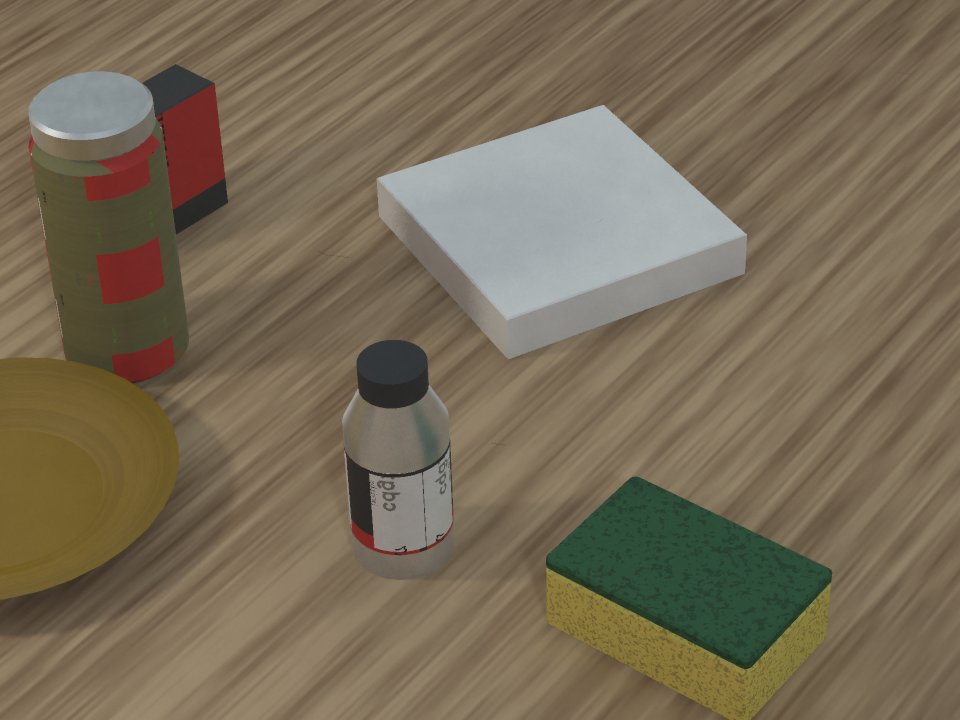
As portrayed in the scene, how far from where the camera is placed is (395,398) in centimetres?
98.5

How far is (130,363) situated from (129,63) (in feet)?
1.001

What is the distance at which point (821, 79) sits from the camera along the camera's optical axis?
4.432 ft

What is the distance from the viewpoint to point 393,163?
1295mm

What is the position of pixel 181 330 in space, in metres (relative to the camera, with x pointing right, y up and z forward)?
(-0.145, 0.014, 1.151)

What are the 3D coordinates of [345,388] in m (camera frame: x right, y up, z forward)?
(-0.065, -0.014, 1.144)

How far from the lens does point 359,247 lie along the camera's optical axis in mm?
1235

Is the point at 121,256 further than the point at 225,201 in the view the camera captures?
No

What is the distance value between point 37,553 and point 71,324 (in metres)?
0.129

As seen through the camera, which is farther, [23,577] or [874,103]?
[874,103]

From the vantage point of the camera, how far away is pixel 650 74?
4.461ft

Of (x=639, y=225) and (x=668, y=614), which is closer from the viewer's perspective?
(x=668, y=614)

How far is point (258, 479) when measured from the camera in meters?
1.094

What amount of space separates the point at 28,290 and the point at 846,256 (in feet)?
1.381

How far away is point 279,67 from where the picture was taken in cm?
137.6

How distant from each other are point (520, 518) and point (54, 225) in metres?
0.255

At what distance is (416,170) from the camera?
48.94 inches
